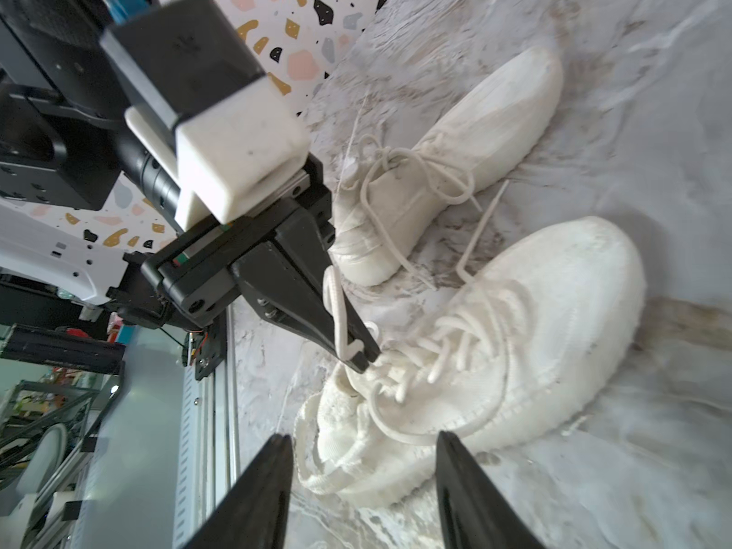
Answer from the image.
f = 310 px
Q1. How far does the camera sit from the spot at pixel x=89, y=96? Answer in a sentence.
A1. The spot at pixel x=89, y=96 sits 13.6 centimeters from the camera.

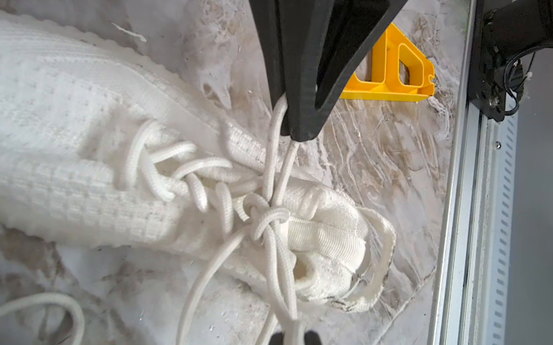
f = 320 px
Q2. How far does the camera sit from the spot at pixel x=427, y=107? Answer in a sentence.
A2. The spot at pixel x=427, y=107 sits 32.0 centimeters from the camera.

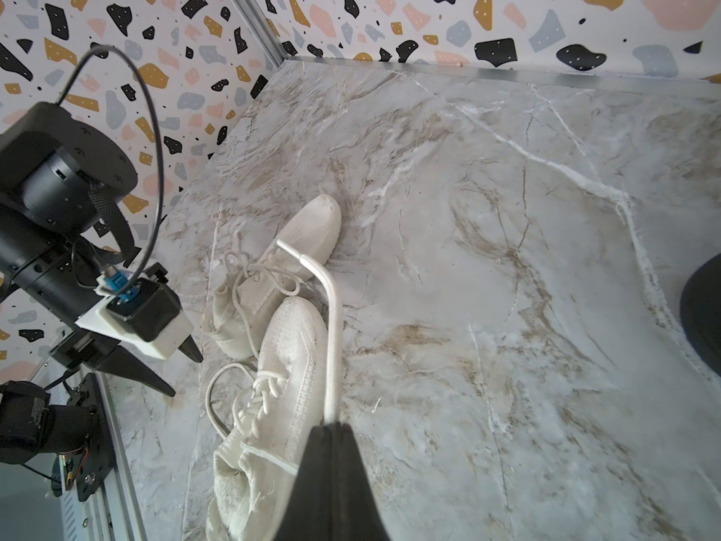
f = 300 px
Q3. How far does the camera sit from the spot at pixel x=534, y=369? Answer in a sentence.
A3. The spot at pixel x=534, y=369 sits 27.1 centimeters from the camera.

